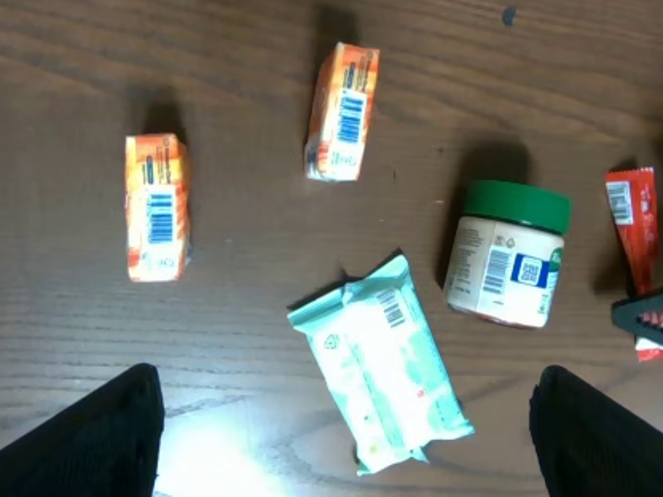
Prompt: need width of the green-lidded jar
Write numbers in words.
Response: sixty-three millimetres

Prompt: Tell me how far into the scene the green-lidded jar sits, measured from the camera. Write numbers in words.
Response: three hundred eight millimetres

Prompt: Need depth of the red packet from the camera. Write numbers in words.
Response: three hundred ninety-two millimetres

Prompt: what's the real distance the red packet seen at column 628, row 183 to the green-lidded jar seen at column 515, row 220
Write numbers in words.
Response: one hundred forty-five millimetres

